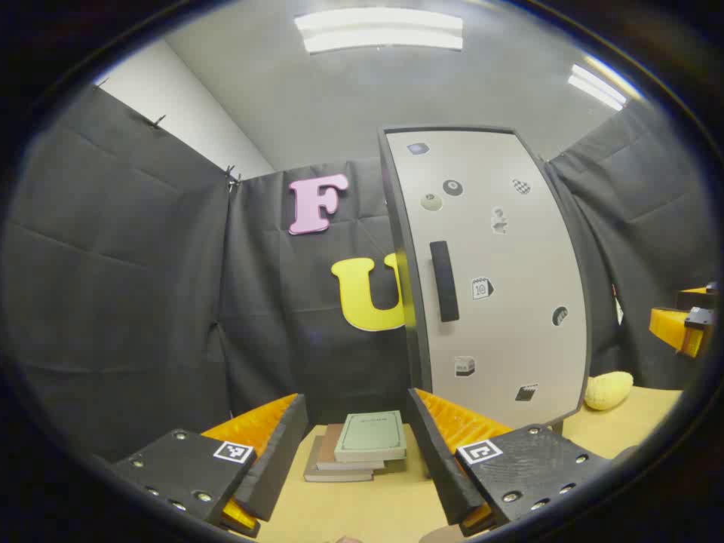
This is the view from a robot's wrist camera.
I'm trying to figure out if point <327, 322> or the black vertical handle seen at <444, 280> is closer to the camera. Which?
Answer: The black vertical handle seen at <444, 280>, it seems.
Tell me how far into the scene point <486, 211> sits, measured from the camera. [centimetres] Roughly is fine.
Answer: Close to 45 cm.
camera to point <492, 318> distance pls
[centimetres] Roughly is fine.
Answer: Close to 40 cm.
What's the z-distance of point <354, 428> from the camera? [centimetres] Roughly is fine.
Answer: About 61 cm.
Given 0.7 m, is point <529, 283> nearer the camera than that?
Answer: yep
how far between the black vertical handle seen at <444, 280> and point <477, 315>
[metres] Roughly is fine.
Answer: About 0.10 m.
